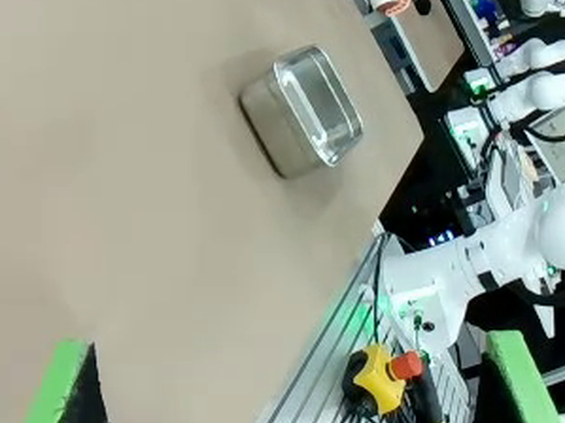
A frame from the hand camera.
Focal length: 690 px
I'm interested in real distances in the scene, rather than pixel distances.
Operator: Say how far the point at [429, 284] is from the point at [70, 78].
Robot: 828 millimetres.
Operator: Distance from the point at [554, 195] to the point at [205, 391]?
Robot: 824 millimetres.
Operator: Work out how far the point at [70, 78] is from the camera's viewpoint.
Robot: 490 millimetres.
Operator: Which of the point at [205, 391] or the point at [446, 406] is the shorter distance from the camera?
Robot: The point at [205, 391].
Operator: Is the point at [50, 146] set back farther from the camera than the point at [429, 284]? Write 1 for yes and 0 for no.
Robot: 0
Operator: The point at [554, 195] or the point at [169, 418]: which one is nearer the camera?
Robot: The point at [169, 418].
